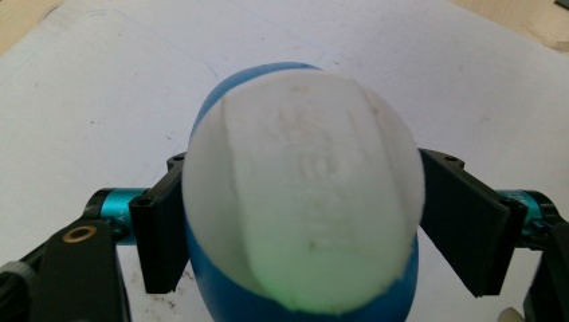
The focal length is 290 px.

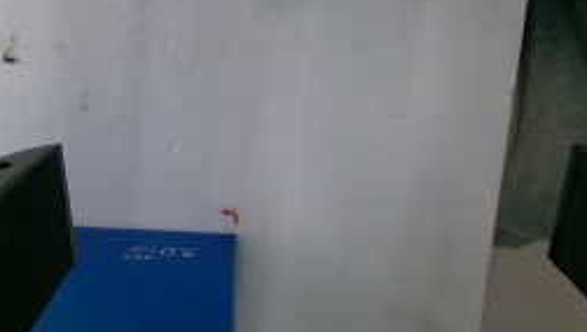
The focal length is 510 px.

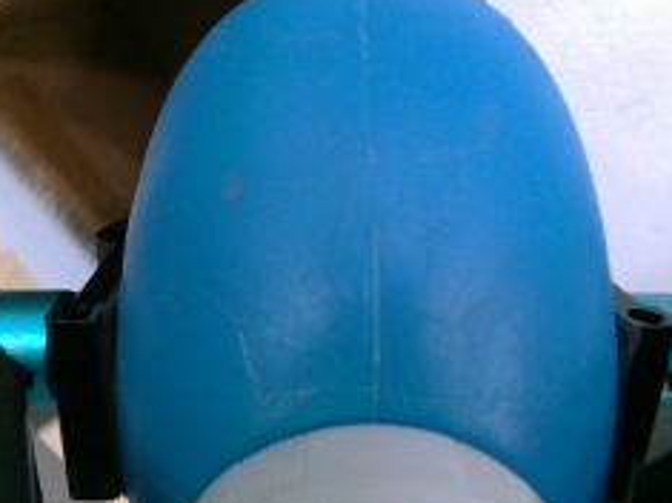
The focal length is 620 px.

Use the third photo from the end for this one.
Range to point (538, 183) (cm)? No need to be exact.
23 centimetres
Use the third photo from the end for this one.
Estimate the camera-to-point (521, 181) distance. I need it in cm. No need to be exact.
23 centimetres
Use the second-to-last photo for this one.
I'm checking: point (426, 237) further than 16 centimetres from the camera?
yep
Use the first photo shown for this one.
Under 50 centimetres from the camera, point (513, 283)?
yep
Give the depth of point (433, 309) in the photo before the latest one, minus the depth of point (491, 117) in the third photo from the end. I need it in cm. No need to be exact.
5 centimetres
